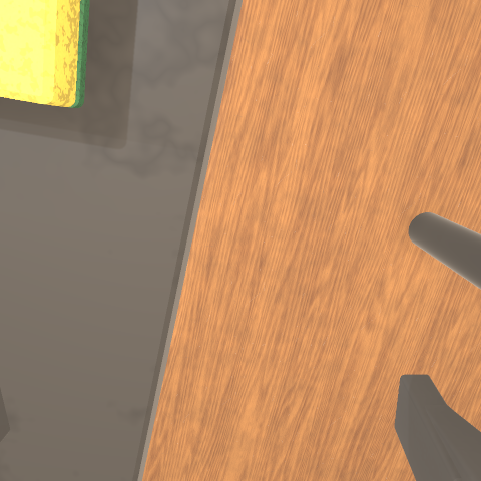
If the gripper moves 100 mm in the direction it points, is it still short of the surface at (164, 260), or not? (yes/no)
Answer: no
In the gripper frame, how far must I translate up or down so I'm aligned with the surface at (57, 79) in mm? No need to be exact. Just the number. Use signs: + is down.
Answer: -60
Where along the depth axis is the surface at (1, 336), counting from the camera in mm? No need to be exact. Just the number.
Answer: 153
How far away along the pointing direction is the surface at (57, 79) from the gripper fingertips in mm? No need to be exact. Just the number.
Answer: 58
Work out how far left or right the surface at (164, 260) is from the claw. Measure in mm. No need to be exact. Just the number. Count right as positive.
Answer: -25
